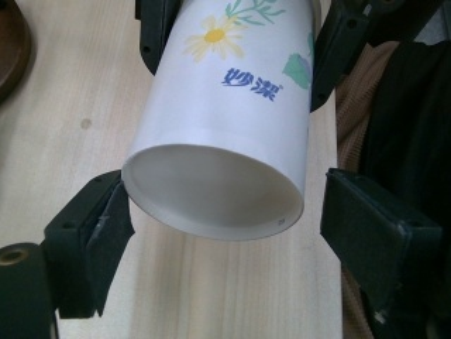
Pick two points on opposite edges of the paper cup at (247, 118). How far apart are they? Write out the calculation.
True size ≈ 4.6 cm
Endpoints: (144, 111), (308, 123)
Size in the image = √((308 − 144)² + (123 − 111)²) = 164 px
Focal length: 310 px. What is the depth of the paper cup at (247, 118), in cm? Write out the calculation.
Distance from the camera = focal length × true size ÷ size in the image = 310 × 4.6 ÷ 164 = 8.7 cm
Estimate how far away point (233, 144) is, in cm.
6.9
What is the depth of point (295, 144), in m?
0.078
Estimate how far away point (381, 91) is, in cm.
27.0
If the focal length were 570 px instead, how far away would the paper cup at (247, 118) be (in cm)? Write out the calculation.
Distance from the camera = focal length × true size ÷ size in the image = 570 × 4.6 ÷ 164 = 16.0 cm
